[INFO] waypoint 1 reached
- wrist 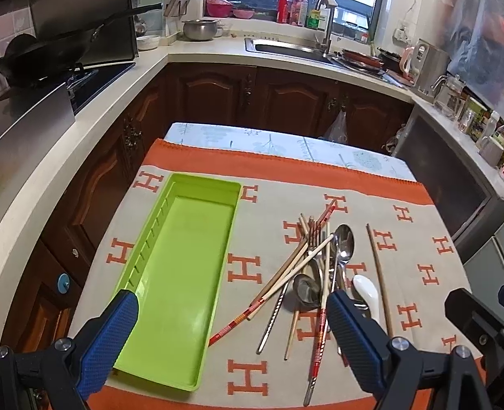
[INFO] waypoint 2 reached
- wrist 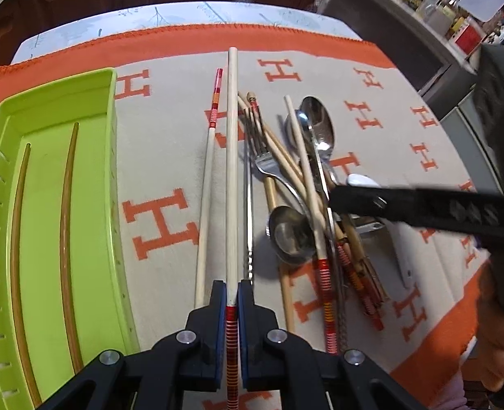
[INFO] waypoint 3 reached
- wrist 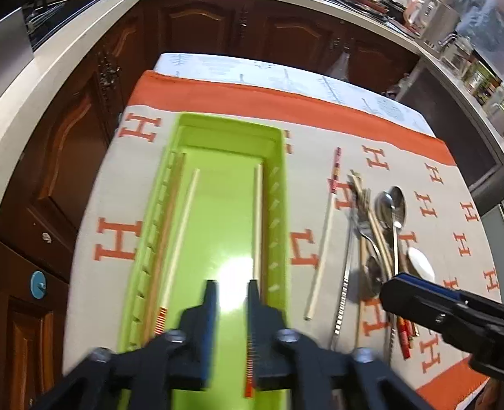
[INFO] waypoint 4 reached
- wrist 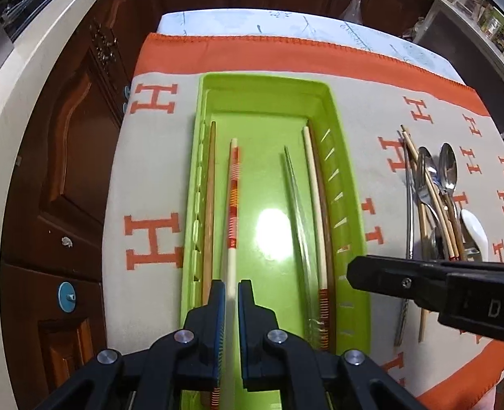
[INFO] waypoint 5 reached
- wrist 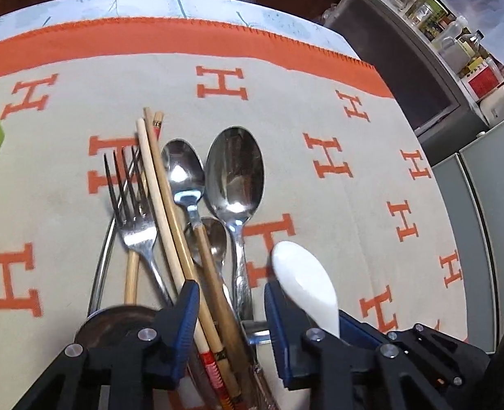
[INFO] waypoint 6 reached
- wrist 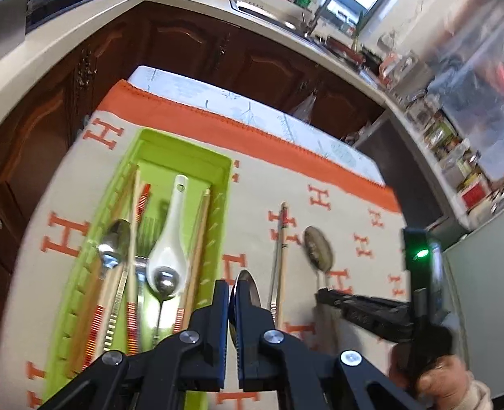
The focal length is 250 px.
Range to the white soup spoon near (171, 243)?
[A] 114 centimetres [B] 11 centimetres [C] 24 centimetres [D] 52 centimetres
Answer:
C
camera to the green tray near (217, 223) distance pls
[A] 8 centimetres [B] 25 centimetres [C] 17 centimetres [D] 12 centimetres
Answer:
B
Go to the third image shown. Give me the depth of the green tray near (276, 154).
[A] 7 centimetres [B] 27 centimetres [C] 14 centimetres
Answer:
B
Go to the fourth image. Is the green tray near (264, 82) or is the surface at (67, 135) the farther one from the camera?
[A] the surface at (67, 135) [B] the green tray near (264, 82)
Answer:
A
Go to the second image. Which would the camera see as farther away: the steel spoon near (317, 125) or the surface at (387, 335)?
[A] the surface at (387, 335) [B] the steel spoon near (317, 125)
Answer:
B
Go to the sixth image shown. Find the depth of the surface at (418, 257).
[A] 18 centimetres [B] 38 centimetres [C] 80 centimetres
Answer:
A
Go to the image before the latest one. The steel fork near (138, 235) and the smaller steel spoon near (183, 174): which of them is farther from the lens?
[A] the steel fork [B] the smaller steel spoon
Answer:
B
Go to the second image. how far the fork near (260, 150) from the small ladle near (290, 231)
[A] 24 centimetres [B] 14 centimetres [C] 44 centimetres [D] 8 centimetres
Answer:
D
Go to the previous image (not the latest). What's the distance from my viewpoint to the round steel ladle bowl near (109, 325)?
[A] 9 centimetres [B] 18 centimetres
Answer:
A
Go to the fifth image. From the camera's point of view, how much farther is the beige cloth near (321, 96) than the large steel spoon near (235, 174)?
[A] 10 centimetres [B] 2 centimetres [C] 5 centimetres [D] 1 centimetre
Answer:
A
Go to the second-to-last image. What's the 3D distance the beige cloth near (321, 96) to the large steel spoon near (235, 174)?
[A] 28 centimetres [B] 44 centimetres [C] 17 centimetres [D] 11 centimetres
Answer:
C
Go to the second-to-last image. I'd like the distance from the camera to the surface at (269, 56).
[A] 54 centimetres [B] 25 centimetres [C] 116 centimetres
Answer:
B
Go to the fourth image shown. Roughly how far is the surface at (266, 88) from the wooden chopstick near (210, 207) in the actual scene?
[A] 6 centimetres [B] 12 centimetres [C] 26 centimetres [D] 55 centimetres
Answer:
B
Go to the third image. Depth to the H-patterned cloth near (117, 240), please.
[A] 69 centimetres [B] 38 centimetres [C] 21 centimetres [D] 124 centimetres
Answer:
C
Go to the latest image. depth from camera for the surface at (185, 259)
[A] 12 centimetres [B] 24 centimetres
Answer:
B
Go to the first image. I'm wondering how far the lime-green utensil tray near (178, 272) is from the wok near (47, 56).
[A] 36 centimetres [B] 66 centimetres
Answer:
B
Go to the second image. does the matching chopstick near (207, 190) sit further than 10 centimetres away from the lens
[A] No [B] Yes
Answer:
B
